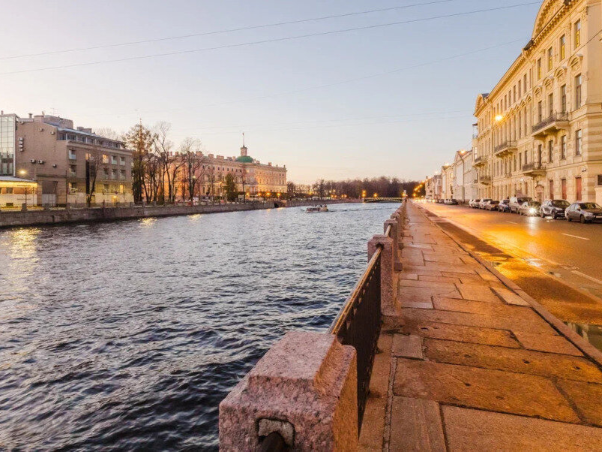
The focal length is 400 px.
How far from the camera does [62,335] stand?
9101mm

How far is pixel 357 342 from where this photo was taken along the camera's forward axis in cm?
319

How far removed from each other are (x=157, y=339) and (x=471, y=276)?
23.6ft

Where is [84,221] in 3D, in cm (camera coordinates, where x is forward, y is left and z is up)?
(4728, 2476, 46)

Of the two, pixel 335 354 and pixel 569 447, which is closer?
pixel 335 354

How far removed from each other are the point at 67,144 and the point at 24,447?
71.9 m

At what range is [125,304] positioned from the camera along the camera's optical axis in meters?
11.5

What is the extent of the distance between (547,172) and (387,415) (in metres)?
46.1

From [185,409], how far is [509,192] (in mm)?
59030

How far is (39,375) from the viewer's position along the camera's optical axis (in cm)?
716

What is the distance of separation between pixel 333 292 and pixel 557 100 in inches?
1514

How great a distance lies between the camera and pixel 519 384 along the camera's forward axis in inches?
154

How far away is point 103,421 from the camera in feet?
18.6

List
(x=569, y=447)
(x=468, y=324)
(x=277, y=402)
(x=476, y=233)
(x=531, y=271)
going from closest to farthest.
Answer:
(x=277, y=402) < (x=569, y=447) < (x=468, y=324) < (x=531, y=271) < (x=476, y=233)

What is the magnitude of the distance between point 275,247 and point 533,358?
2067 cm

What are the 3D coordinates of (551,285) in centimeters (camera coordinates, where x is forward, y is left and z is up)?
(831, -528, -126)

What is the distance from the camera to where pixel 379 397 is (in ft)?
12.0

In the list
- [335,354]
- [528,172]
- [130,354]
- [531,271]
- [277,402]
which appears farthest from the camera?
[528,172]

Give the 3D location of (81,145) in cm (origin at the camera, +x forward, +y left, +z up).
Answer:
(6885, 3654, 1343)

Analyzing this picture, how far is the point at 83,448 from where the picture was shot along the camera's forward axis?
16.8 feet

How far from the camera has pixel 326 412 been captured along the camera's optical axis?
1.49m

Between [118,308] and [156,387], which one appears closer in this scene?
[156,387]
